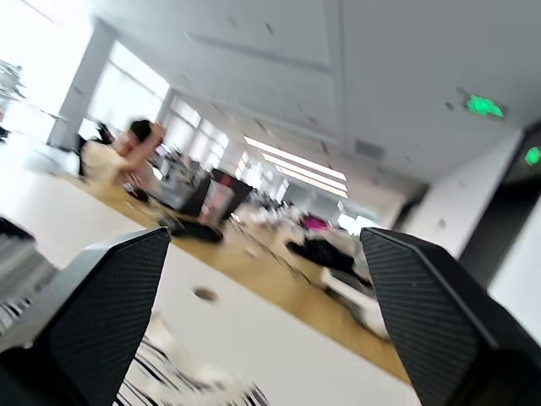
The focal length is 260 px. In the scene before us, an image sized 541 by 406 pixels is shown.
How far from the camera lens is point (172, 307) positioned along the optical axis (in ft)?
1.25

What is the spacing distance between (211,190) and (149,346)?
679mm

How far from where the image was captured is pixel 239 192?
107.9 cm

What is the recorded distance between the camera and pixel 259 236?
1.20 m

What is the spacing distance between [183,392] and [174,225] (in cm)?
49.3

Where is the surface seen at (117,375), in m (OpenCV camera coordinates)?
(-0.040, 0.042, 0.069)

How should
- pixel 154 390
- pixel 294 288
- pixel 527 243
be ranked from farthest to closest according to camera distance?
pixel 527 243, pixel 294 288, pixel 154 390

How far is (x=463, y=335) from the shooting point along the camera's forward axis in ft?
0.17

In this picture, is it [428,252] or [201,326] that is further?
[201,326]

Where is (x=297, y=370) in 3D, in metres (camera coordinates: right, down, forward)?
(0.041, 0.215, 0.365)

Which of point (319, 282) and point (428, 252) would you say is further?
point (319, 282)

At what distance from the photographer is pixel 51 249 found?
0.39 m

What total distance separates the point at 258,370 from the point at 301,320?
21.3 centimetres

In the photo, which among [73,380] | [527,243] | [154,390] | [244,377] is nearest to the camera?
[73,380]

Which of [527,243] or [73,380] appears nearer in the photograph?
[73,380]

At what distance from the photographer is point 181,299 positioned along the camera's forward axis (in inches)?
16.18

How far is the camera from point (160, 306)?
0.37 meters

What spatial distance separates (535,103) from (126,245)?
10.493ft

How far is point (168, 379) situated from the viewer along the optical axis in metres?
0.26

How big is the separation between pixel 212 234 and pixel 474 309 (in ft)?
2.51

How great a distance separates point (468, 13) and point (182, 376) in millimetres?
2514

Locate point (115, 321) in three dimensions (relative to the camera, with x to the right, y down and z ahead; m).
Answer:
(-0.041, 0.027, 0.068)

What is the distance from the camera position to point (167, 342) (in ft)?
1.00
